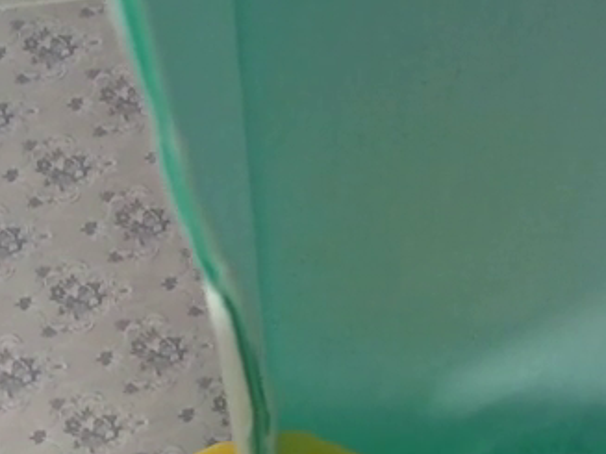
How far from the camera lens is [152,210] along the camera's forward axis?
2.127 feet

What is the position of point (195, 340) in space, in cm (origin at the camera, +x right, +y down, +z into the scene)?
(-9.6, 10.0, 63.9)

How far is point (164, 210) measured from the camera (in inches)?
25.57

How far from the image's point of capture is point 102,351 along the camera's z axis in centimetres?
62.9

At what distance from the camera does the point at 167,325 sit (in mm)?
638

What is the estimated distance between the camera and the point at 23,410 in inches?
24.24

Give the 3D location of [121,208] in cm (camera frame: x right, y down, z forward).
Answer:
(-16.4, -1.7, 64.5)

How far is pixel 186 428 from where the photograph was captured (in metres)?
0.629

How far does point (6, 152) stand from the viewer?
0.639 metres

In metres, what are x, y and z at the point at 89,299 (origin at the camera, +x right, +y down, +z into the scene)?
(-0.189, 0.064, 0.633)

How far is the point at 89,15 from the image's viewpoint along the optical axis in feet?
2.170

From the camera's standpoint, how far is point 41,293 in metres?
0.629
